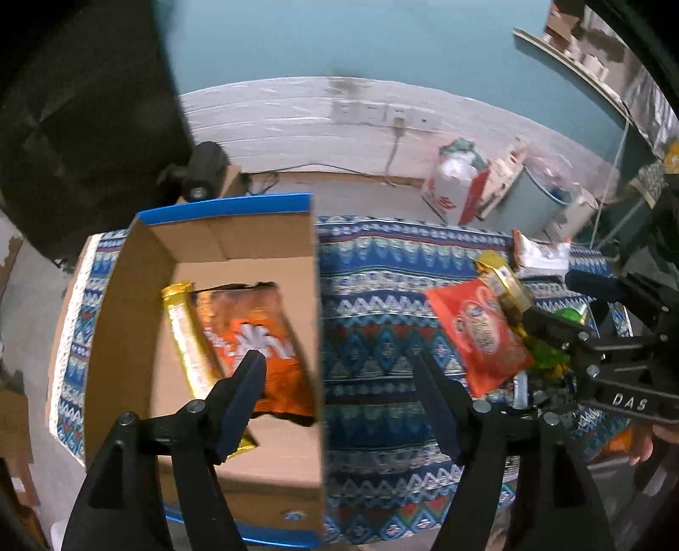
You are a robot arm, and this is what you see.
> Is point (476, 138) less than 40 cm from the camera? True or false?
false
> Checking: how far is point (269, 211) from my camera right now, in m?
Maybe 0.261 m.
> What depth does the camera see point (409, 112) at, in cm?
Estimated at 67.4 cm.
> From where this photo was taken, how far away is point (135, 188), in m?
Roughly 0.512 m from the viewpoint.
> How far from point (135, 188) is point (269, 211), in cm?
Somewhere around 57.1 cm.
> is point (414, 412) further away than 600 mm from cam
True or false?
false
